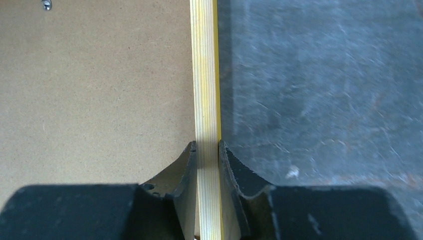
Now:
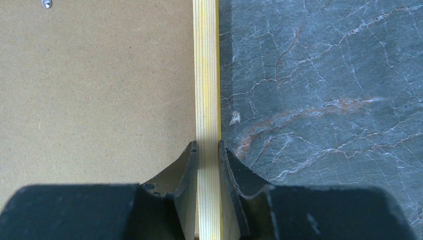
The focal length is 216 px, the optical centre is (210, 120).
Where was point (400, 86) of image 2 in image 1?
out of view
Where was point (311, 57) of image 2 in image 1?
[386, 127]
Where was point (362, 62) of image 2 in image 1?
out of view
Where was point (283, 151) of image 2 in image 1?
hidden
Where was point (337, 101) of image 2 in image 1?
[404, 176]
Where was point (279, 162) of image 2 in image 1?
hidden
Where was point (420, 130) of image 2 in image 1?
out of view
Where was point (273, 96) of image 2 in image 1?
[337, 158]
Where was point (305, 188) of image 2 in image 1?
on the gripper
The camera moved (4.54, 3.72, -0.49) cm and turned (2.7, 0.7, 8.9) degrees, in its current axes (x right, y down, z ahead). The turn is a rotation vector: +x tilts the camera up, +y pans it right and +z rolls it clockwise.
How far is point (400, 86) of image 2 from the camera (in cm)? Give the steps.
Same point in image 1: out of view, so can't triangulate
Depth ≈ 14.4 cm
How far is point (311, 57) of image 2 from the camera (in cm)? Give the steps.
Same point in image 1: (386, 127)
Lens distortion: small
Without the rotation = (386, 127) rotated by (-2.7, -0.7, -8.9) degrees = (381, 110)
Disparity in x = 381 − 311 = 70 px
Pixels from centre = 381 − 210 = 171 px
Depth = (focal length × move right − pixels from centre × move ahead) / disparity = (216 × 4.54 − 171 × (-0.49)) / 70 = (980.64 − (-83.79)) / 70 = 1064.43 / 70 = 15.2 cm
